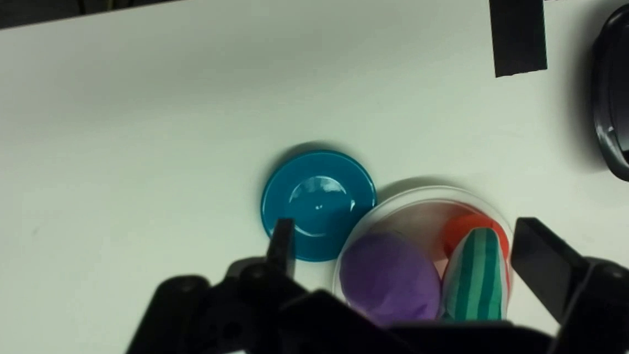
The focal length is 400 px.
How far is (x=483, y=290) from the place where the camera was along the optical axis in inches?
11.13

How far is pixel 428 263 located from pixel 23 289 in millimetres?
331

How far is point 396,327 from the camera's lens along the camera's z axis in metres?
0.09

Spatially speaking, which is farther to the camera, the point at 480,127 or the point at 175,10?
the point at 480,127

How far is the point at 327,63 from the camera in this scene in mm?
338

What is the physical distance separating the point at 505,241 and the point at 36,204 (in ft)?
1.33

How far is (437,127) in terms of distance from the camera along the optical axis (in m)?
0.36

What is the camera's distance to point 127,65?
321 millimetres

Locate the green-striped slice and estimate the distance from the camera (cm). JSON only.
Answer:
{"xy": [476, 272], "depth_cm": 28.9}

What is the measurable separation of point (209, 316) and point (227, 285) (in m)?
0.01

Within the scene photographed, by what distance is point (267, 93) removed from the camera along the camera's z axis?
336mm

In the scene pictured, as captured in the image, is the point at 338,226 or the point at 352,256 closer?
the point at 352,256

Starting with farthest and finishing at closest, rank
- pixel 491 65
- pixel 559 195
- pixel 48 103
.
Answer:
pixel 559 195
pixel 491 65
pixel 48 103

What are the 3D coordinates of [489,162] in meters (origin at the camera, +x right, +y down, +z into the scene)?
(0.162, -0.013, 0.369)

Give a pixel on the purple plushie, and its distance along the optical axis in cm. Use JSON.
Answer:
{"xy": [387, 278], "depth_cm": 30.1}

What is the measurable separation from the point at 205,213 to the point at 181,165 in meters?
0.04

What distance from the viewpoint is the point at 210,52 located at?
1.071 ft

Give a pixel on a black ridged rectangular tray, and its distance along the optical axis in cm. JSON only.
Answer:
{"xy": [602, 130], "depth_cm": 34.5}

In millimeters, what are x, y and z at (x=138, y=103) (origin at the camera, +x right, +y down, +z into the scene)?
(-140, -58, 326)

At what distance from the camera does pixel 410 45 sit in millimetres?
343
